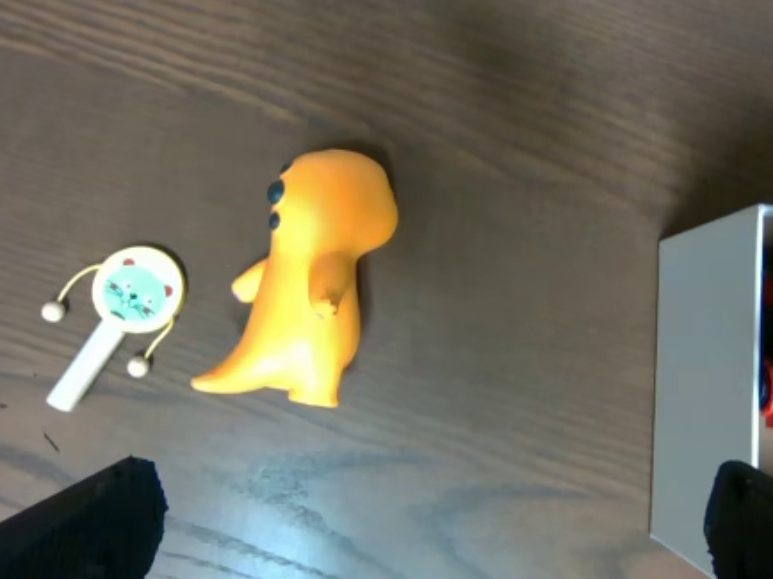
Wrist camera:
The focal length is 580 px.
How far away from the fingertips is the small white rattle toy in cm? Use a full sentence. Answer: The distance separating the small white rattle toy from the fingertips is 29.5 cm.
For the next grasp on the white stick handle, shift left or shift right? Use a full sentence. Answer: To bring the tool in line with the white stick handle, nudge it left.
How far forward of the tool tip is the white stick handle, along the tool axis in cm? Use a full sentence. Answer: Along the gripper's pointing direction, the white stick handle lies ahead of the fingertips by 20.8 cm.
